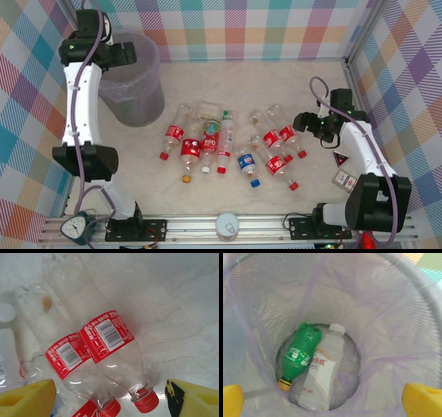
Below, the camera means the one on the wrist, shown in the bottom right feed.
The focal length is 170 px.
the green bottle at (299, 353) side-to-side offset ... Left 5.1 cm.
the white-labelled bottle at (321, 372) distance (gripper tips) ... 29.3 cm.
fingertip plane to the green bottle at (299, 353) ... 26.7 cm.
